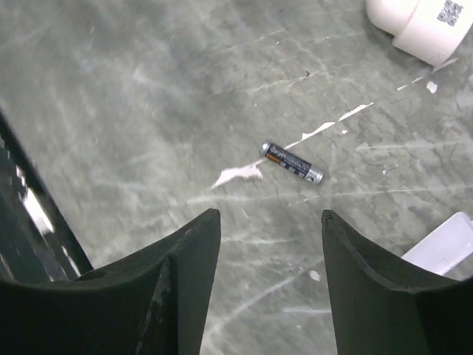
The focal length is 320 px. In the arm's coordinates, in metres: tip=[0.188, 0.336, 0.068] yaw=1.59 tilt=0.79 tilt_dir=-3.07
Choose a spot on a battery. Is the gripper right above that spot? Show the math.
Battery: pixel (272, 151)
Where the gripper would land: (278, 196)
Error right in the image ~ -0.003 m
Error up in the image ~ 0.029 m
Image right, in the arm's axes = (cos(yaw), sin(yaw)) = (cos(1.59), sin(1.59)) = (-0.019, 1.000)
Image up, in the arm's axes = (-sin(yaw), cos(yaw)) = (-1.000, -0.019)
Move = error right * image right + error up * image up = -0.003 * (-0.019, 1.000) + 0.029 * (-1.000, -0.019) = (-0.029, -0.004) m
Goal = tip + move = (0.188, 0.336) + (-0.029, -0.004) = (0.159, 0.332) m
Distance to move = sqrt((-0.029)**2 + (-0.004)**2) = 0.029 m
Lined up (within 0.02 m)? 0.029 >= 0.02, so no
